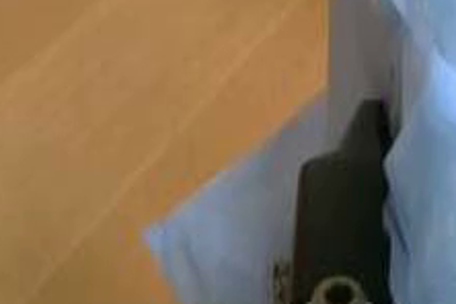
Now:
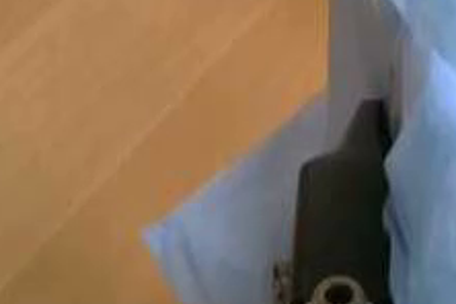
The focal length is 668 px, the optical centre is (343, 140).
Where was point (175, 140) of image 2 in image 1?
[200, 144]
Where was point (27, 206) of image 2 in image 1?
[59, 209]
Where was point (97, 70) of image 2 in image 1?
[124, 77]
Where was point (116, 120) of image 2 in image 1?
[143, 125]
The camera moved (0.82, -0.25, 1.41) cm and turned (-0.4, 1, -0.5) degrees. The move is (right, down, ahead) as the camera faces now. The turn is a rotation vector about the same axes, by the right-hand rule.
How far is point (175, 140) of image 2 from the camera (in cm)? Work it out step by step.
Match in image 1: (200, 144)
Lens distortion: small
Without the rotation = (200, 144) rotated by (0.4, -1, 0.5) degrees = (188, 138)
Parallax in x = 188 - 175 = 13 px
Pixels from centre = 188 - 343 = -155 px
Depth = (focal length * move right - pixels from centre * move ahead) / parallax = (668 * 0.82 - (-155) * 1.41) / 13 = (547.76 - (-218.55)) / 13 = 766.31 / 13 = 58.9 cm
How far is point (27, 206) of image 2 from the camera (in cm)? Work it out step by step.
Match in image 1: (59, 209)
Lens distortion: small, but non-square pixels can throw off triangulation
Depth by eye: about 53.5 cm
